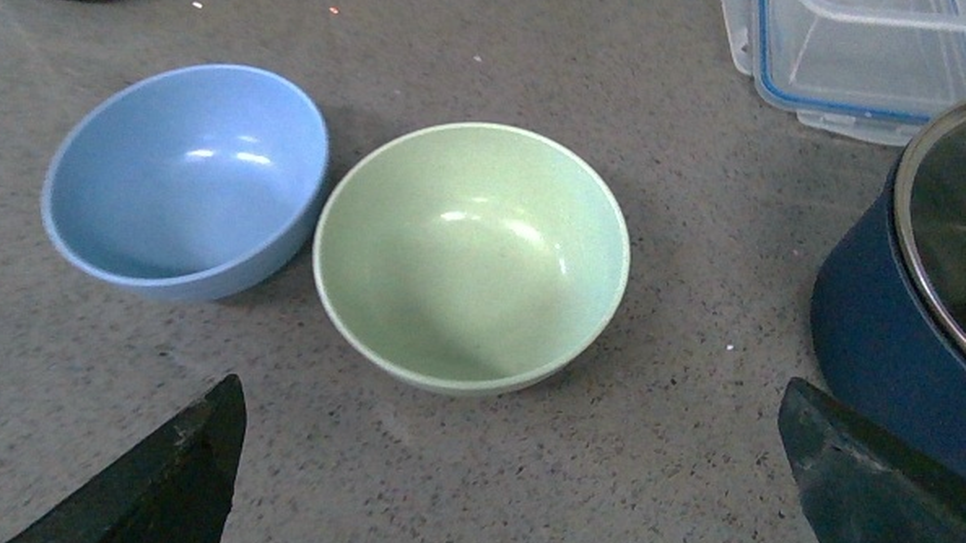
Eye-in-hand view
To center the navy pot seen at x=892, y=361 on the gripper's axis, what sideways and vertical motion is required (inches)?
Move the gripper 6.4 inches to the right and 3.6 inches down.
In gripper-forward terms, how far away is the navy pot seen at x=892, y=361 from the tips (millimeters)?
Something like 115 millimeters.
